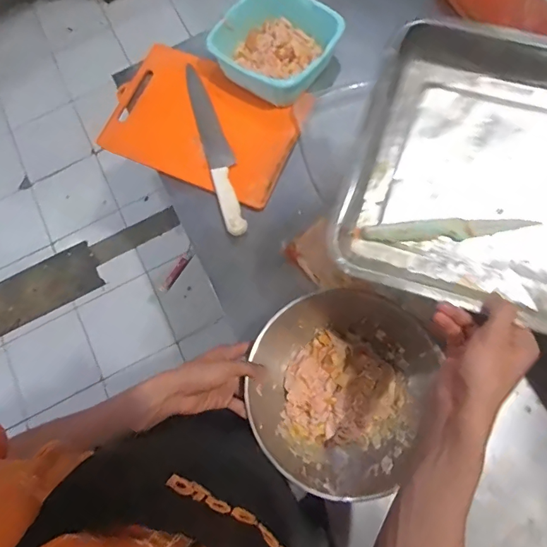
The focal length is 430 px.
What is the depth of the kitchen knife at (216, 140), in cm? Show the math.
Edges: (190, 65), (238, 236)
Physical size parallel to the image plane: about 32.1 cm
Size in the image = sqrt((238 - 190)^2 + (236 - 65)^2) = 178 px
Depth = focal length * physical size / size in the image = 430 * 32.1 / 178 = 77.5 cm
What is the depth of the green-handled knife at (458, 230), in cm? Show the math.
Edges: (355, 230), (538, 224)
Physical size parallel to the image plane: about 20.1 cm
Size in the image = sqrt((538 - 355)^2 + (230 - 224)^2) = 183 px
Depth = focal length * physical size / size in the image = 430 * 20.1 / 183 = 47.2 cm
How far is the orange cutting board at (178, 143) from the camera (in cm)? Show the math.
Edges: (118, 90), (288, 159)
Physical size parallel to the image plane: about 34.4 cm
Size in the image = sqrt((288 - 118)^2 + (159 - 90)^2) = 183 px
Depth = focal length * physical size / size in the image = 430 * 34.4 / 183 = 80.8 cm
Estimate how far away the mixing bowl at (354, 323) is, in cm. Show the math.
Edges: (342, 288), (342, 501)
Physical size parallel to the image plane: about 30.2 cm
Size in the image = 501 - 288 = 213 px
Depth = focal length * physical size / size in the image = 430 * 30.2 / 213 = 61.0 cm
